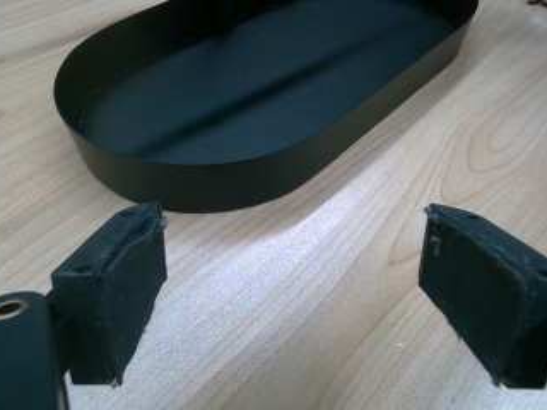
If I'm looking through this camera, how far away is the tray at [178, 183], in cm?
Roughly 15.3 cm from the viewpoint.
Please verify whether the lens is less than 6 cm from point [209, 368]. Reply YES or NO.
NO
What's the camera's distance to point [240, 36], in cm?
Roughly 27.0 cm.
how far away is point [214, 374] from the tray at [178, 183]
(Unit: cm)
Around 7.5 cm.
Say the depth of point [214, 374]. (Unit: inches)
Point [214, 374] sits about 4.9 in away.
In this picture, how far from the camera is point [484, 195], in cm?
Its depth is about 18.0 cm.
